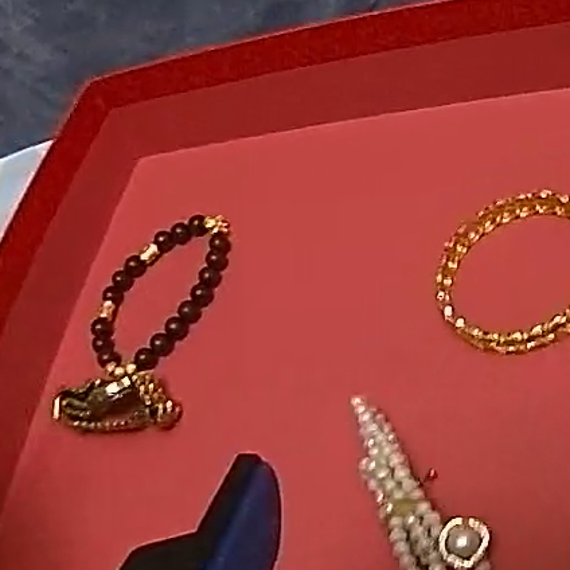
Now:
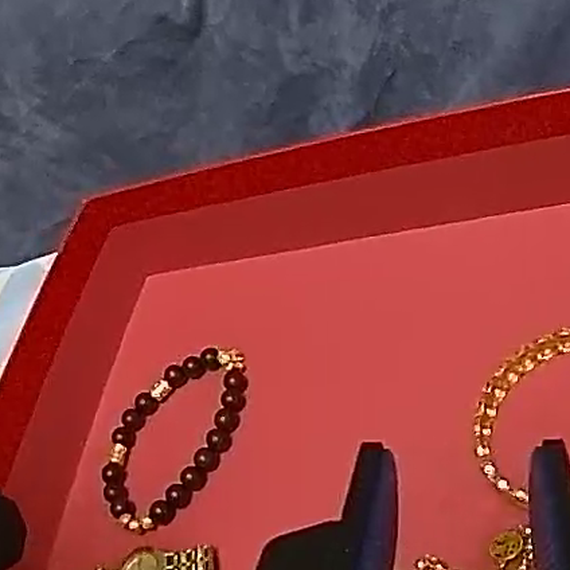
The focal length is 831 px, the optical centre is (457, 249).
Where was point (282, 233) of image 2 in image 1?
[268, 115]
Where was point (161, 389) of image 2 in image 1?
[150, 252]
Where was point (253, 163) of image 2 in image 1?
[245, 47]
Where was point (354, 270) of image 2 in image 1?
[332, 148]
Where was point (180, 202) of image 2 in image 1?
[176, 84]
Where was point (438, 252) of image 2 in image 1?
[410, 132]
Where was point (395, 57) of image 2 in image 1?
out of view
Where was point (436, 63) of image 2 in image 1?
out of view
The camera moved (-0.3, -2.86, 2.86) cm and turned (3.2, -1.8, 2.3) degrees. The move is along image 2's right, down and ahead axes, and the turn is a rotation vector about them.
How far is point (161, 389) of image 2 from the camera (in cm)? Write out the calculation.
Match in image 1: (150, 252)
Lens distortion: too large to triangulate
Depth ≈ 29.2 cm
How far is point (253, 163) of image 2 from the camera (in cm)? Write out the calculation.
Match in image 1: (245, 47)
Lens distortion: too large to triangulate
Depth ≈ 29.5 cm
